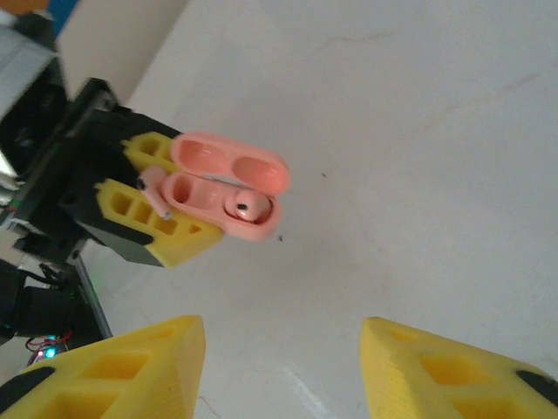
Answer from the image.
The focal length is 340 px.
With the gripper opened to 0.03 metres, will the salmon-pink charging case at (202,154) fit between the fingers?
Nope.

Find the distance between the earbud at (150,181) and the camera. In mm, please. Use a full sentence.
The camera sees the earbud at (150,181) at a depth of 171 millimetres.

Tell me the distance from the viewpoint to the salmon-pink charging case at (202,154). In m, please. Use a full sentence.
Relative to the camera, the salmon-pink charging case at (202,154) sits at a depth of 0.170 metres.

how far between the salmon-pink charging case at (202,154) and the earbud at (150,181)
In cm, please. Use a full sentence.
The distance separating the salmon-pink charging case at (202,154) and the earbud at (150,181) is roughly 2.9 centimetres.

